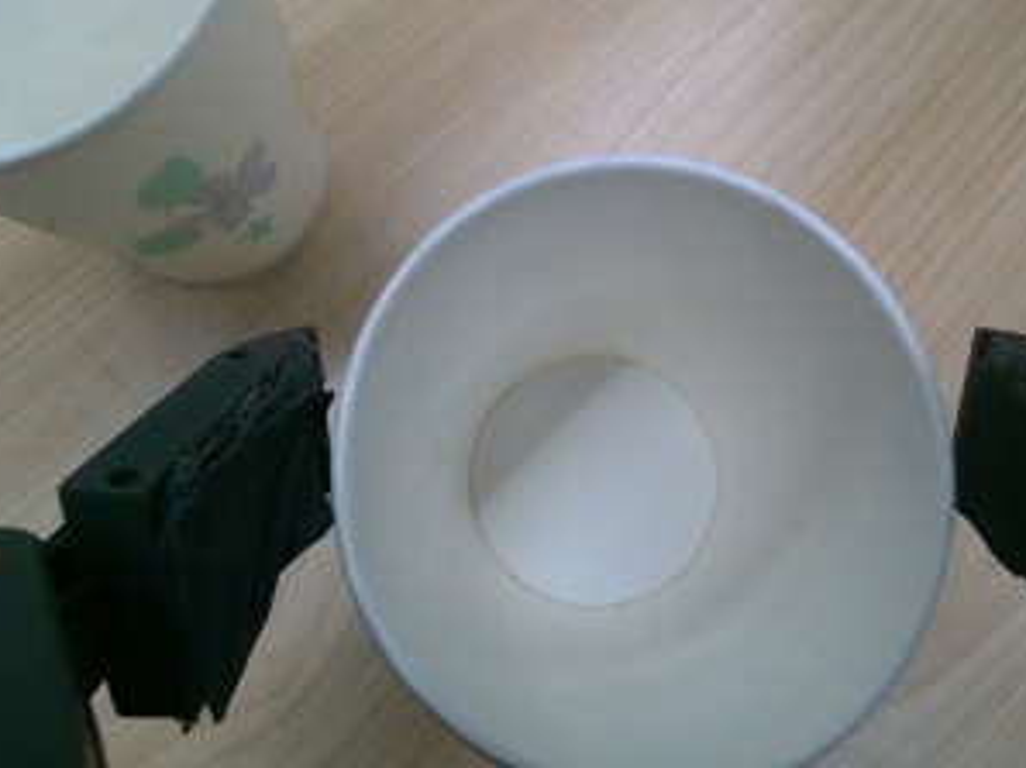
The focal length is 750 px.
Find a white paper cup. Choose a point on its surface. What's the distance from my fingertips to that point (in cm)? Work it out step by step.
Where the fingertips would meet: at (628, 404), depth ≈ 11.4 cm
White paper cup: at (648, 483), depth ≈ 15.4 cm
Forward = object depth − fingertip depth = 15.4 − 11.4 = 4.0 cm
Right of the fingertips ≈ 0.8 cm
Down from the fingertips ≈ 1.9 cm
Total distance = √(forward² + right² + down²) = √(4.0² + 0.8² + 1.9²) = 4.5 cm
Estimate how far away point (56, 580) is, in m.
0.064
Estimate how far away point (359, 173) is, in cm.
17.6
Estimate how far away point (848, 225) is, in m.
0.178
